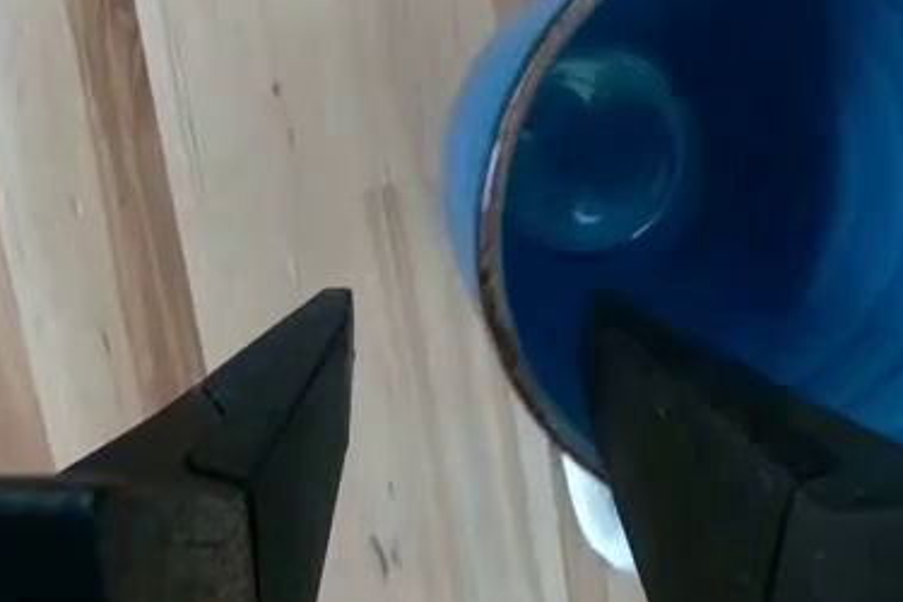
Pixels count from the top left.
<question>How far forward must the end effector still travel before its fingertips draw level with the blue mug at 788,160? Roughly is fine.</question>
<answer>The blue mug at 788,160: 6 cm.</answer>
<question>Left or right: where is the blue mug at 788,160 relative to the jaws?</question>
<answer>Right for the blue mug at 788,160.</answer>
